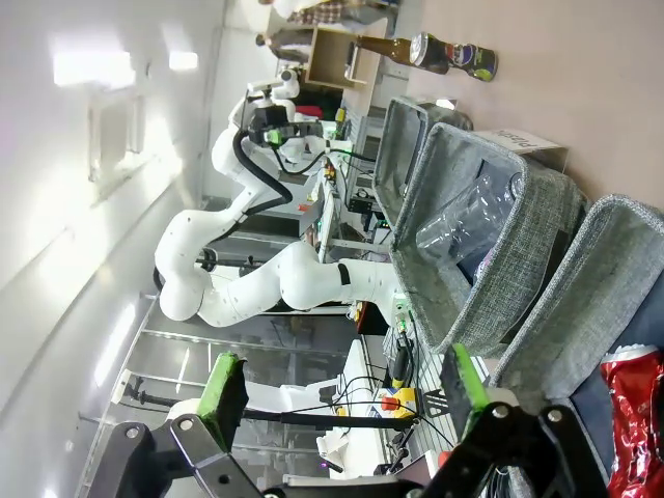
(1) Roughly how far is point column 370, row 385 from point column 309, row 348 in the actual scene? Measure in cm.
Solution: 309 centimetres
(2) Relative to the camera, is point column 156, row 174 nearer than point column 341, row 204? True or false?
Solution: false
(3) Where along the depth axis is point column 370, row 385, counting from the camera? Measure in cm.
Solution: 108 centimetres
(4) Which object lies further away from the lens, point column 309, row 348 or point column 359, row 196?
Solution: point column 309, row 348
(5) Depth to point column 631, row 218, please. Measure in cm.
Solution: 22 centimetres
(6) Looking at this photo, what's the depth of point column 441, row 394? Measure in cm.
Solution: 66 centimetres
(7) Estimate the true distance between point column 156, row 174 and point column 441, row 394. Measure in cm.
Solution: 361 centimetres
